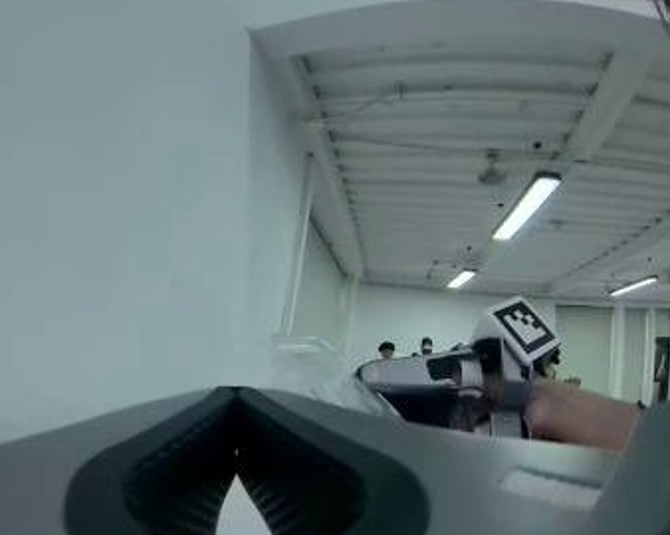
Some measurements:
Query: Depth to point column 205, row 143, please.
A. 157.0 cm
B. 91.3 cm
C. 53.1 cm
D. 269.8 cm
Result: B.
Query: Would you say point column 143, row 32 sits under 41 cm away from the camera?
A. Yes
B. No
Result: B.
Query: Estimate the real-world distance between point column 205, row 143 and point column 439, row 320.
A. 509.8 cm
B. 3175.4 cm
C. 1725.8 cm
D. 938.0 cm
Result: A.
